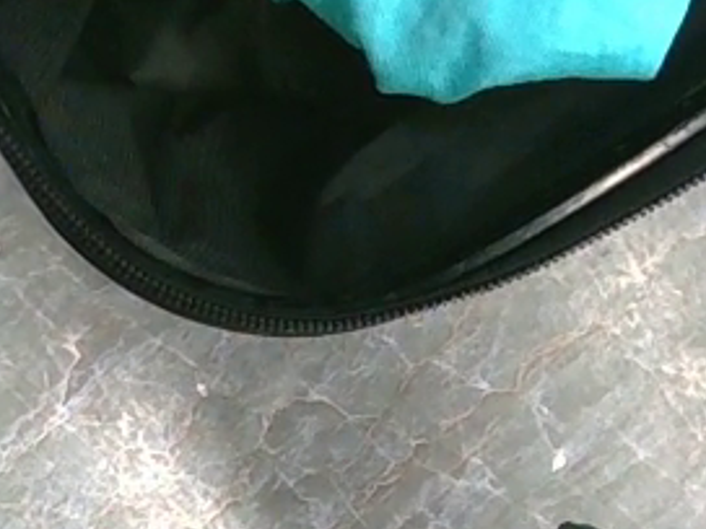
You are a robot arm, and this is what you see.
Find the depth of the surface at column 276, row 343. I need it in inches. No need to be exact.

13 inches.

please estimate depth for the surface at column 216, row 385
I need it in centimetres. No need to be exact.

32 centimetres.

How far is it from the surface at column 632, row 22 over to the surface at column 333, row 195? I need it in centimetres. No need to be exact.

7 centimetres.

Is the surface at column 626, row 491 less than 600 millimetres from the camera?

Yes.

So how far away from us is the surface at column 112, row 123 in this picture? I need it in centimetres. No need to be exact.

24 centimetres.

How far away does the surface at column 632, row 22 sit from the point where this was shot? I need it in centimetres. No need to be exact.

21 centimetres.

